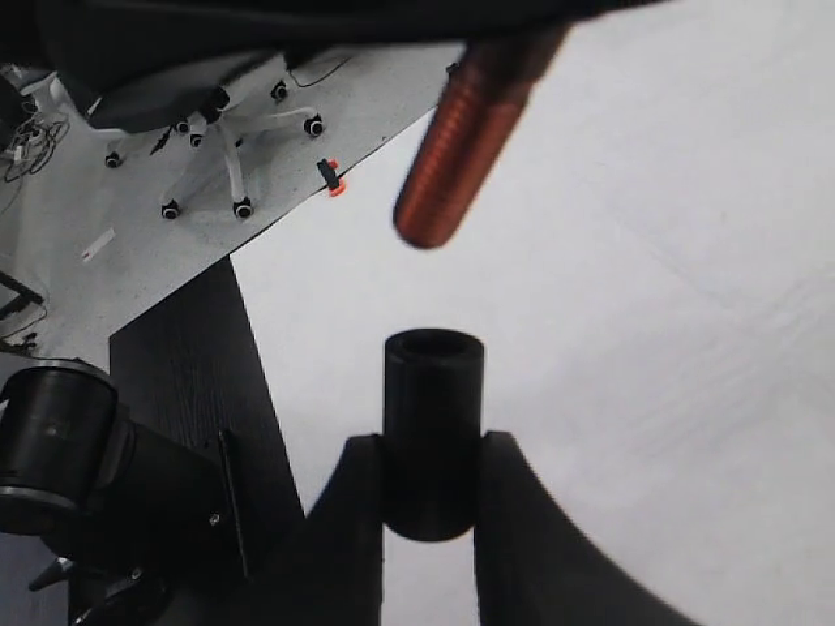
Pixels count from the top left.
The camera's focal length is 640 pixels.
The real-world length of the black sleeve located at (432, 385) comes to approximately 4 cm.
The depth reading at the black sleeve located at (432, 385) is 11 cm.
